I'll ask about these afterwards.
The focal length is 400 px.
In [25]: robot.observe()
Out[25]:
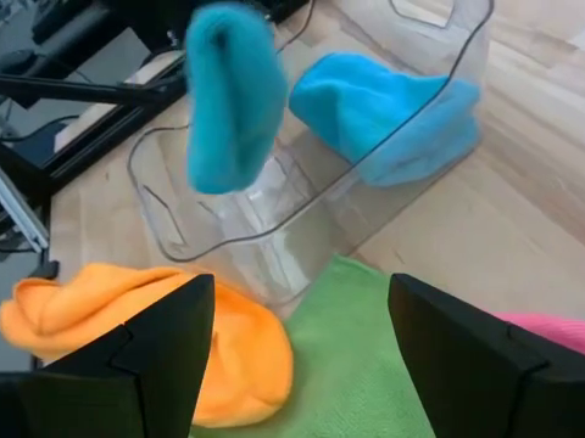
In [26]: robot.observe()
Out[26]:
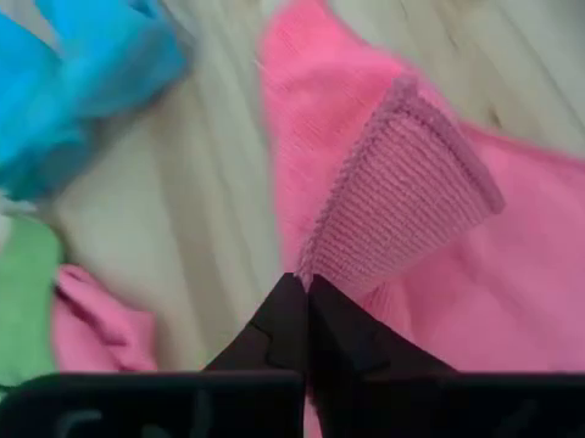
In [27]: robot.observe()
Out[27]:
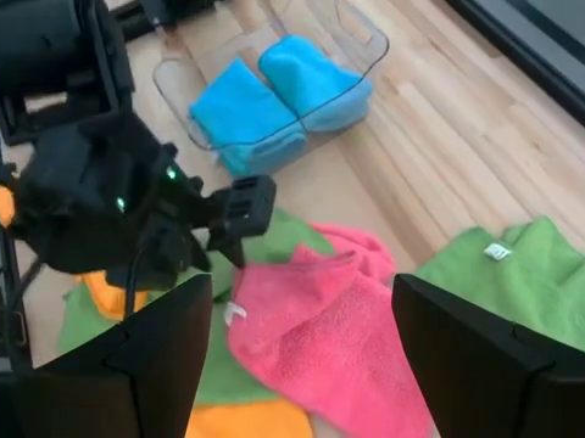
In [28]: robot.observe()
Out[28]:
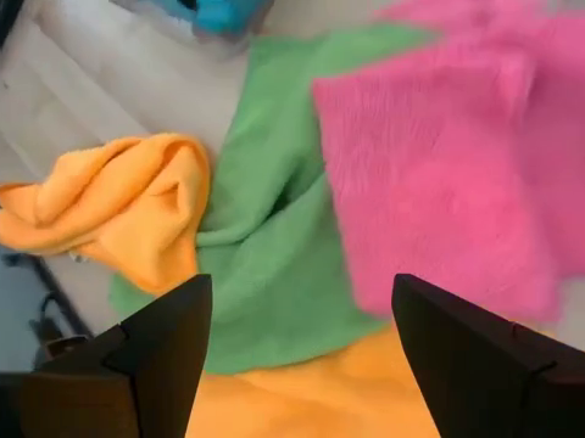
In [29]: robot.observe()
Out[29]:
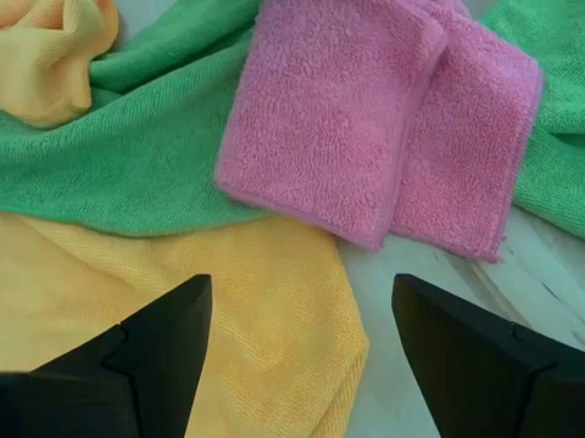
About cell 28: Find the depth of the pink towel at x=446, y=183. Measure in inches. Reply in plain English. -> 9.0 inches, roughly.
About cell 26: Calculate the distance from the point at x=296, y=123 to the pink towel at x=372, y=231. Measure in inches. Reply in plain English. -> Roughly 5.0 inches.
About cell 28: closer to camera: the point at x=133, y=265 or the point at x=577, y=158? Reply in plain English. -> Going with the point at x=577, y=158.
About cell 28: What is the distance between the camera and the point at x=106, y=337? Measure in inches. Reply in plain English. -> I'd estimate 2.6 inches.
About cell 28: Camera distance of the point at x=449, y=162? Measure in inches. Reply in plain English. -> Looks like 9.0 inches.
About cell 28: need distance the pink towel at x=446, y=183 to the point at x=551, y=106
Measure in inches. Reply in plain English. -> Just about 2.7 inches.
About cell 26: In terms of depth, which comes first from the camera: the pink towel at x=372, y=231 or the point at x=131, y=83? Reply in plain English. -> The pink towel at x=372, y=231 is closest.
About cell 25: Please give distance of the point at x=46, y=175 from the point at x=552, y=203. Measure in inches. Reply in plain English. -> Around 24.7 inches.
